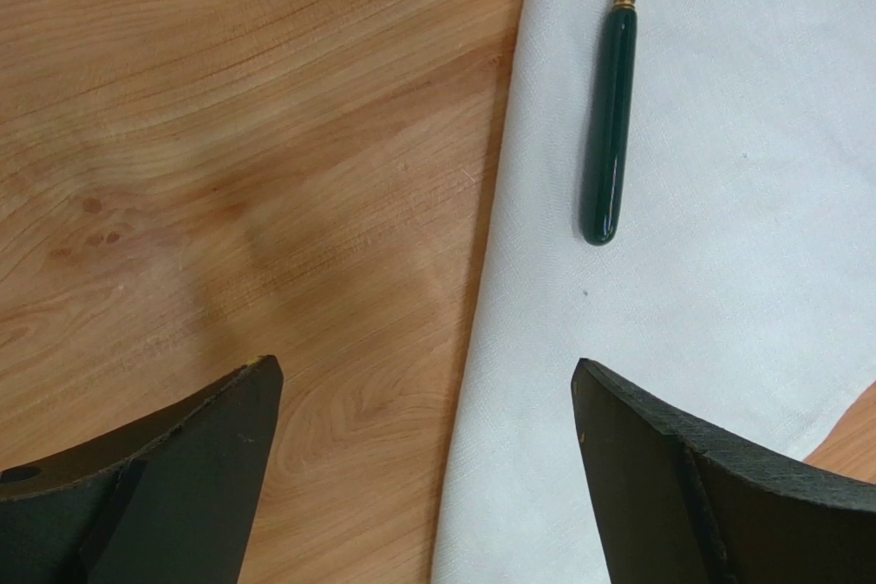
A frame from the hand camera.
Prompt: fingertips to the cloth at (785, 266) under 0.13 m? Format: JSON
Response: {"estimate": false}

